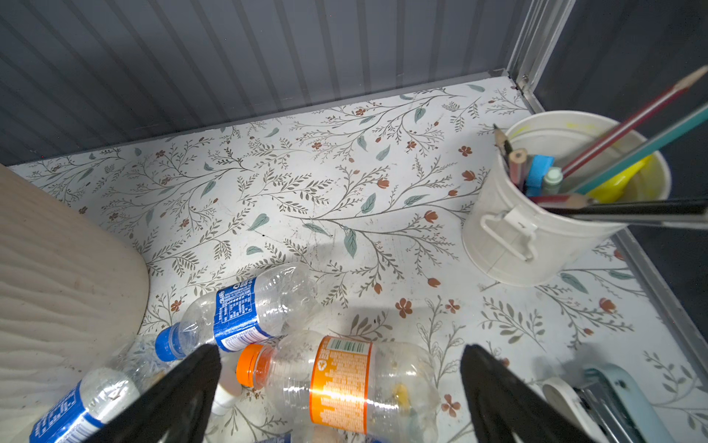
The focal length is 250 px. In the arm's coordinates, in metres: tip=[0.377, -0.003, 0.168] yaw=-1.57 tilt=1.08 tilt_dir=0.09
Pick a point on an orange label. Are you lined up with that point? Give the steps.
Orange label: at (340, 373)
Spot straight below the gripper: (362, 376)
Offset right in the image ≈ -0.015 m
Offset up in the image ≈ 0.003 m
Image right, in the arm's axes = (cos(yaw), sin(yaw)) = (cos(-1.57), sin(-1.57)) = (0.001, -1.000)
Image up, in the arm's axes = (-sin(yaw), cos(yaw)) = (1.000, 0.001)
Move = offset right * image right + offset up * image up = -0.015 * (0.001, -1.000) + 0.003 * (1.000, 0.001) = (0.003, 0.015) m
Goal = tip + move = (0.377, -0.003) + (0.003, 0.015) = (0.380, 0.012) m
Distance to move = sqrt(0.003^2 + 0.015^2) = 0.015 m
Lined up (within 0.02 m)? 0.015 < 0.02, so yes
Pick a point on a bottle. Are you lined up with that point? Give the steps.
Bottle: at (261, 308)
Spot straight below the gripper: (362, 376)
Offset right in the image ≈ -0.084 m
Offset up in the image ≈ 0.049 m
Image right, in the arm's axes = (cos(yaw), sin(yaw)) = (cos(-1.57), sin(-1.57)) = (0.001, -1.000)
Image up, in the arm's axes = (-sin(yaw), cos(yaw)) = (1.000, 0.001)
Move = offset right * image right + offset up * image up = -0.084 * (0.001, -1.000) + 0.049 * (1.000, 0.001) = (0.049, 0.084) m
Goal = tip + move = (0.377, -0.003) + (0.049, 0.084) = (0.426, 0.081) m
Distance to move = sqrt(0.049^2 + 0.084^2) = 0.097 m
Lined up (within 0.02 m)? 0.097 >= 0.02, so no
